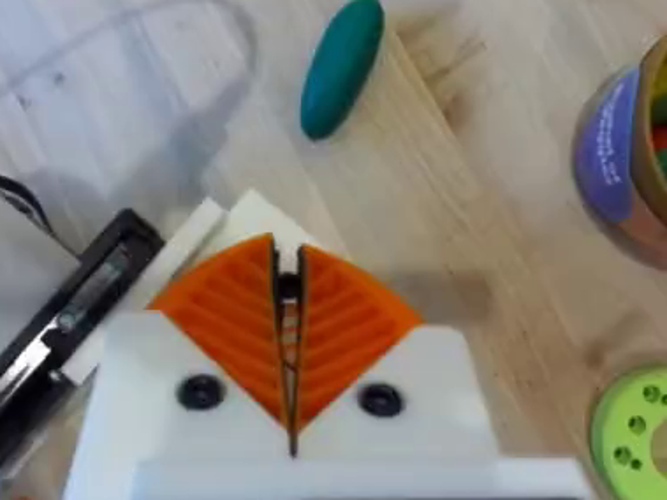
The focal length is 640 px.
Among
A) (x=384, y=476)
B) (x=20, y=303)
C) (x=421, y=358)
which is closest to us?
(x=384, y=476)

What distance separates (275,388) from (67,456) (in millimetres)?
300

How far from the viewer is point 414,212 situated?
15.68 inches

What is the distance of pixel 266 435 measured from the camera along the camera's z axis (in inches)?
4.77

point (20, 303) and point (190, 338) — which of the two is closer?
point (190, 338)

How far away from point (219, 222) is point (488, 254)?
227 mm

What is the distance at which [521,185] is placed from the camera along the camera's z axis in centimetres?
40.3

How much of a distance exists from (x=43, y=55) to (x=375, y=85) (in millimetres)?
210

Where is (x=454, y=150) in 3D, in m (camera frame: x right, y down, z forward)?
(0.074, -0.062, 0.401)

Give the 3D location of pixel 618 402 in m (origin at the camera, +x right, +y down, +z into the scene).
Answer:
(0.160, 0.086, 0.384)

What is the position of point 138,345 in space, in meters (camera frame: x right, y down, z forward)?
(-0.045, 0.022, 0.147)

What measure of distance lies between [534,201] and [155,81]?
0.245 meters

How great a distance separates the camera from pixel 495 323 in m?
0.399

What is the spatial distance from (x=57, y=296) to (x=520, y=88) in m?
0.312

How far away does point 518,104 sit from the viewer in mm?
405

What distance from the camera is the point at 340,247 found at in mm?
395

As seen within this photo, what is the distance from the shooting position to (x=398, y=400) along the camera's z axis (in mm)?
133

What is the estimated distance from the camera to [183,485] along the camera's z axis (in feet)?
0.339

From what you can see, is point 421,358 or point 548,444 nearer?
point 421,358

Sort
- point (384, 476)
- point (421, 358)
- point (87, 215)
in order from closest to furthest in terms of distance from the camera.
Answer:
point (384, 476) → point (421, 358) → point (87, 215)

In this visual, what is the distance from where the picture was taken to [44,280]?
0.619 ft

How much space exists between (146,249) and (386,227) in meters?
0.210

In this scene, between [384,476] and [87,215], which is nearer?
[384,476]
